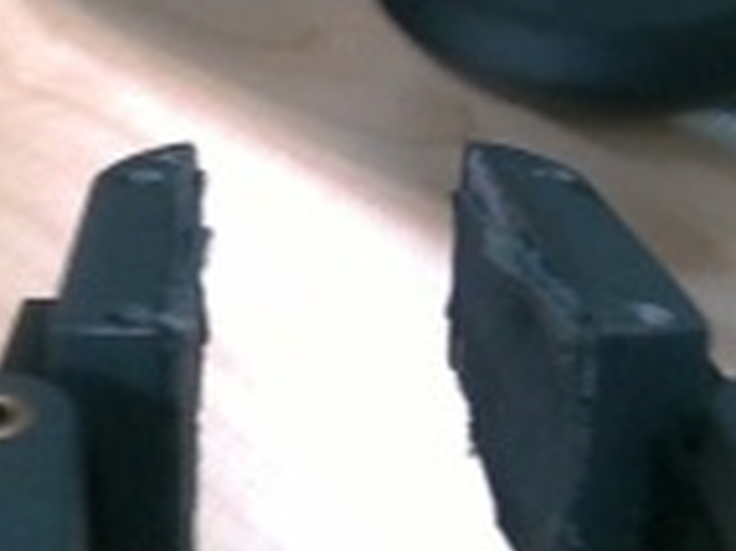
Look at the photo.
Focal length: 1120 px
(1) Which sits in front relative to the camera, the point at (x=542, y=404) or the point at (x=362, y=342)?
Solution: the point at (x=542, y=404)
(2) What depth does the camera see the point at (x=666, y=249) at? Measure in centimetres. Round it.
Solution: 20 cm
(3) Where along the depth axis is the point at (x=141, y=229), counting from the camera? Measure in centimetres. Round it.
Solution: 9 cm
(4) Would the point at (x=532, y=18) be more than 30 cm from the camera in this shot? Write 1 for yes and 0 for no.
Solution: 0
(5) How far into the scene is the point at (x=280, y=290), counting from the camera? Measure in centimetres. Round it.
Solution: 20 cm
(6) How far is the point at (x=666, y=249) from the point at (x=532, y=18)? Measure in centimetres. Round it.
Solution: 5 cm
